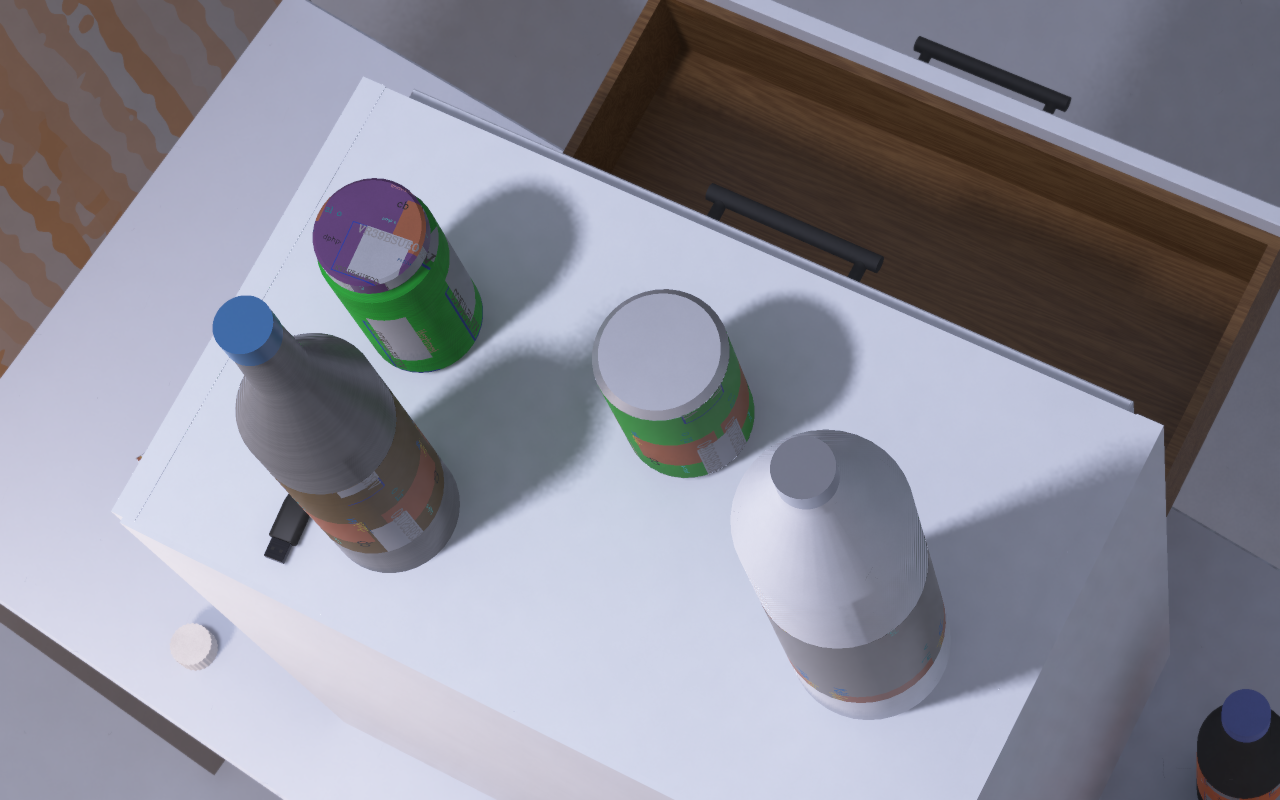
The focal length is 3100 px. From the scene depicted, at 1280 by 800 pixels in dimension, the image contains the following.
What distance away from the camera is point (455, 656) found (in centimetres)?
172.2

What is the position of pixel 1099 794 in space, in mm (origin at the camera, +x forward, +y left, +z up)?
(2135, -316, -271)

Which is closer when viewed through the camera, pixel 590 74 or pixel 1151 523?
pixel 1151 523

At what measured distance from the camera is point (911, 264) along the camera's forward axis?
7.036 feet

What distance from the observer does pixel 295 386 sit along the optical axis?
5.002 ft

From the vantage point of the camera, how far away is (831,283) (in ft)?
5.76

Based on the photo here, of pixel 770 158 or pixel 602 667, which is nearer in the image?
pixel 602 667

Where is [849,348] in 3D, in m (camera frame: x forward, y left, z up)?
(1.743, -0.118, 0.029)

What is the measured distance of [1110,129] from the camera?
10.606ft

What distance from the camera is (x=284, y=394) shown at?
1526 mm

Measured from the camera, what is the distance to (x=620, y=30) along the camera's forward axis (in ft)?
11.04

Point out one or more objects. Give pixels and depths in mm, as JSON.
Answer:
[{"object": "USB stick", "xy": [286, 530], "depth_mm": 1755}, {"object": "cap", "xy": [193, 646], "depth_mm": 2275}]

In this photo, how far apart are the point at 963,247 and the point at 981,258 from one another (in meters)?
0.01

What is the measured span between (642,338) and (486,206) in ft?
0.66

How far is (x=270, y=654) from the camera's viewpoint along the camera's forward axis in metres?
2.06

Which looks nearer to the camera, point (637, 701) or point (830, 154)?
point (637, 701)

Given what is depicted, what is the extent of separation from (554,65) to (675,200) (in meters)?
1.20

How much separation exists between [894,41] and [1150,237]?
4.023ft
